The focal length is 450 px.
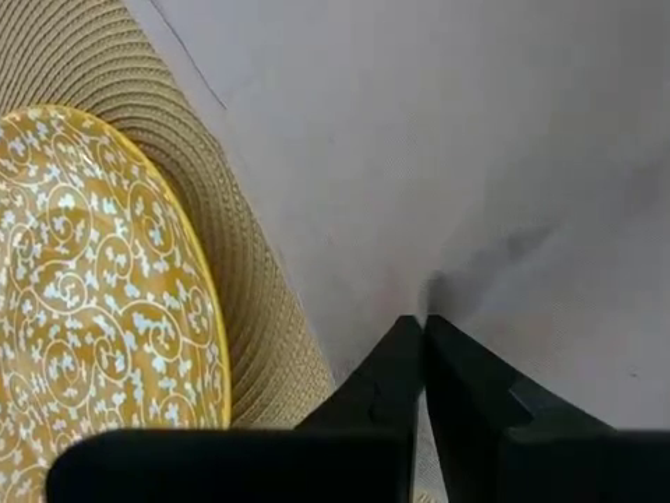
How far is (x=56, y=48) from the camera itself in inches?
9.39

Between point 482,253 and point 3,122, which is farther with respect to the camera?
point 3,122

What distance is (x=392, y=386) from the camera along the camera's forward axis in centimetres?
6.8

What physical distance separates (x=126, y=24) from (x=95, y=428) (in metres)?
0.188

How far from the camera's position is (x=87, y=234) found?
0.220 metres

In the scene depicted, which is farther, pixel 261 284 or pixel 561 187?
pixel 261 284

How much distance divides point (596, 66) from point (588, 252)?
0.179ft

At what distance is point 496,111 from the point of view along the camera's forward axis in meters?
0.140

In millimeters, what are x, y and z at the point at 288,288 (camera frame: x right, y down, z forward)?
(-18, 15, 181)

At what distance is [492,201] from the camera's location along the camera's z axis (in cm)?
14.3

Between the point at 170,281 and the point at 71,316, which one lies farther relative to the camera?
the point at 71,316

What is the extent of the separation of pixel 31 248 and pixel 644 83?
27.1 centimetres

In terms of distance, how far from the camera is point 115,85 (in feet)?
0.727

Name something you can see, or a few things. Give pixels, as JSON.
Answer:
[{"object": "napkin", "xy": [437, 288]}]

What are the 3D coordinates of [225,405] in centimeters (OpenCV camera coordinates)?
(-4.0, 5.6, 16.9)

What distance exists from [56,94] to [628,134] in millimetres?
259

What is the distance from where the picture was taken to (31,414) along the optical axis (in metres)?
0.243

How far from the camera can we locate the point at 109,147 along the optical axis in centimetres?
19.3
